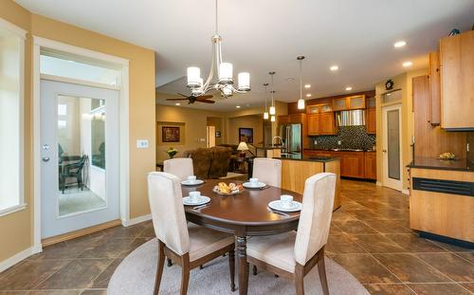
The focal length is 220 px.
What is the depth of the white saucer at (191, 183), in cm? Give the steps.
Endpoints: (180, 183), (204, 181)
Actual size ≈ 26.5 cm
Size in the image = √((204 - 180)² + (183 - 181)²) = 24 px
Depth = focal length × actual size / size in the image = 220 × 26.5 / 24 = 242.9 cm
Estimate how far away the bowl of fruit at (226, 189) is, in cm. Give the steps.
Endpoints: (213, 188), (242, 189)
Actual size ≈ 28.8 cm
Size in the image = √((242 - 213)² + (189 - 188)²) = 29 px
Depth = focal length × actual size / size in the image = 220 × 28.8 / 29 = 218.5 cm
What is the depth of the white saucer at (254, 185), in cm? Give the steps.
Endpoints: (242, 185), (266, 185)
Actual size ≈ 25.5 cm
Size in the image = 266 - 242 = 24 px
Depth = focal length × actual size / size in the image = 220 × 25.5 / 24 = 233.8 cm
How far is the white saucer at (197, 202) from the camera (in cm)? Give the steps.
Endpoints: (182, 201), (210, 199)
Actual size ≈ 23.2 cm
Size in the image = √((210 - 182)² + (201 - 199)²) = 28 px
Depth = focal length × actual size / size in the image = 220 × 23.2 / 28 = 182.3 cm
